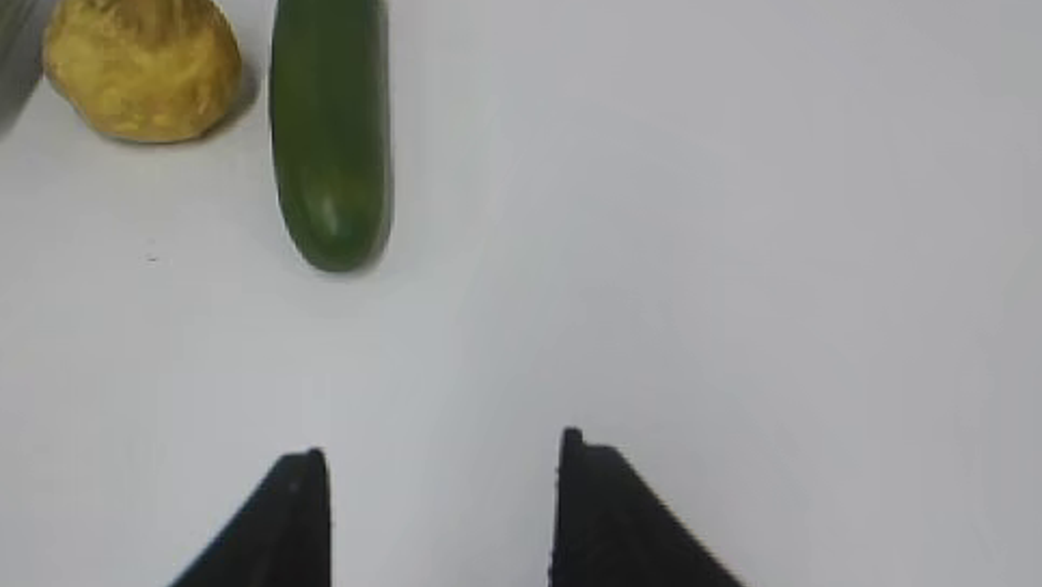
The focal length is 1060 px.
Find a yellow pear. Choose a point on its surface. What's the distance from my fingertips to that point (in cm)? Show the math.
Where the fingertips would meet: at (443, 521), depth ~ 12.1 cm
Yellow pear: at (139, 48), depth ~ 38.9 cm
Forward = object depth - fingertip depth = 38.9 - 12.1 = 26.8 cm
Right of the fingertips ~ -11.4 cm
Down from the fingertips ~ -11.7 cm
Distance = sqrt(forward**2 + right**2 + down**2) = sqrt(26.8**2 + (-11.4)**2 + (-11.7)**2) = 31.4 cm
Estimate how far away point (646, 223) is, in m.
0.424
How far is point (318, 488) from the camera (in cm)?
10.9
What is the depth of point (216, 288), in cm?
39.9
